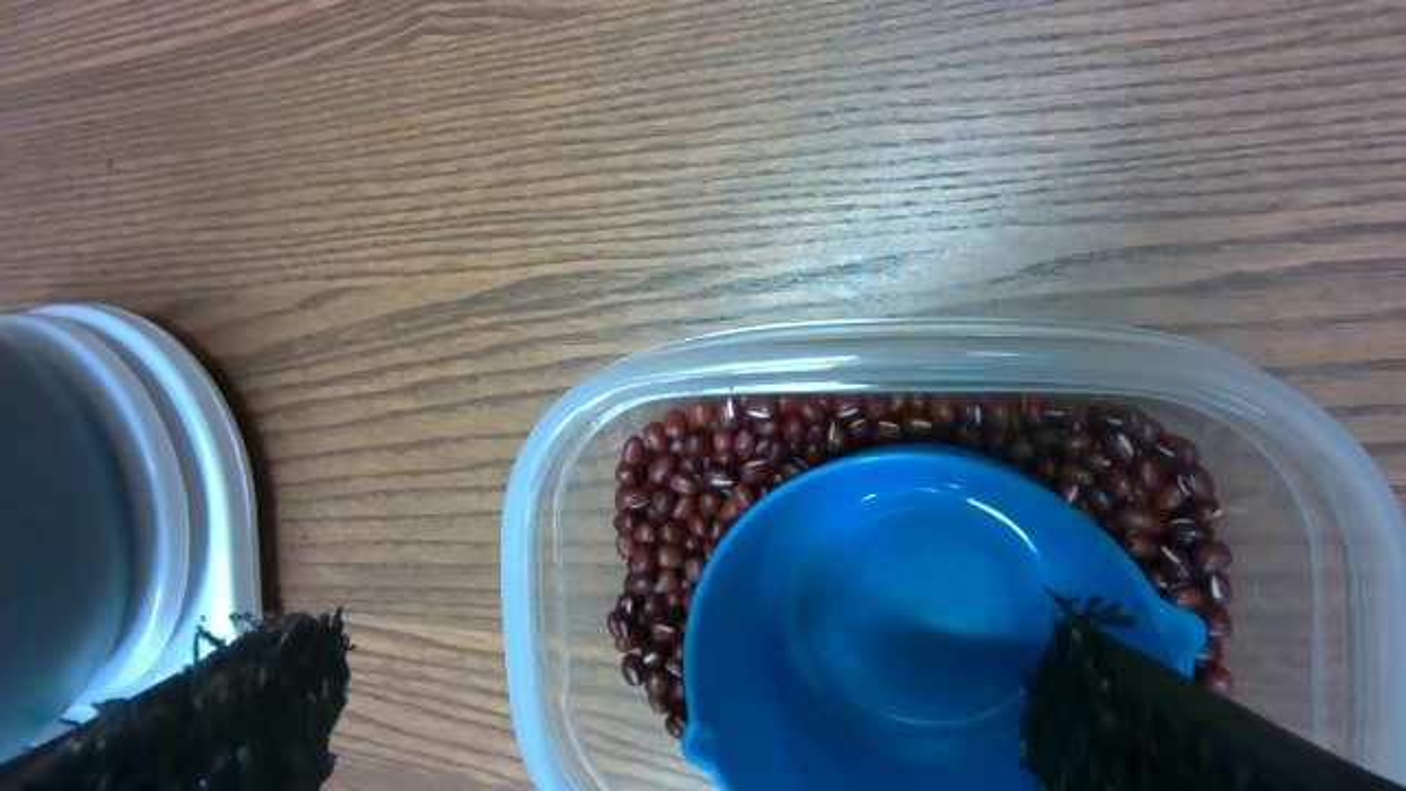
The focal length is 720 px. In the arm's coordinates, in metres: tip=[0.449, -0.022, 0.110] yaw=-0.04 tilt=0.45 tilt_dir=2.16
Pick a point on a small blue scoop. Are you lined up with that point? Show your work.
Small blue scoop: pixel (871, 618)
Spot straight below the gripper: (764, 553)
Error right in the image: about 0.021 m
Error up in the image: about -0.016 m
Image right, in the arm's axes = (cos(yaw), sin(yaw)) = (cos(-0.04), sin(-0.04)) = (0.999, -0.040)
Image up, in the arm's axes = (-sin(yaw), cos(yaw)) = (0.040, 0.999)
Move = error right * image right + error up * image up = 0.021 * (0.999, -0.040) + (-0.016) * (0.040, 0.999) = (0.020, -0.017) m
Goal = tip + move = (0.449, -0.022) + (0.020, -0.017) = (0.469, -0.039) m
Distance to move = sqrt(0.020^2 + (-0.017)^2) = 0.026 m
Lined up (within 0.02 m)? 0.026 >= 0.02, so no
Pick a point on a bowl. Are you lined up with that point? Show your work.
Bowl: pixel (1290, 546)
Spot straight below the gripper: (764, 553)
Error right in the image: about 0.117 m
Error up in the image: about -0.006 m
Image right, in the arm's axes = (cos(yaw), sin(yaw)) = (cos(-0.04), sin(-0.04)) = (0.999, -0.040)
Image up, in the arm's axes = (-sin(yaw), cos(yaw)) = (0.040, 0.999)
Move = error right * image right + error up * image up = 0.117 * (0.999, -0.040) + (-0.006) * (0.040, 0.999) = (0.117, -0.011) m
Goal = tip + move = (0.449, -0.022) + (0.117, -0.011) = (0.566, -0.033) m
Distance to move = sqrt(0.117^2 + (-0.011)^2) = 0.118 m
Lined up (within 0.02 m)? 0.118 >= 0.02, so no
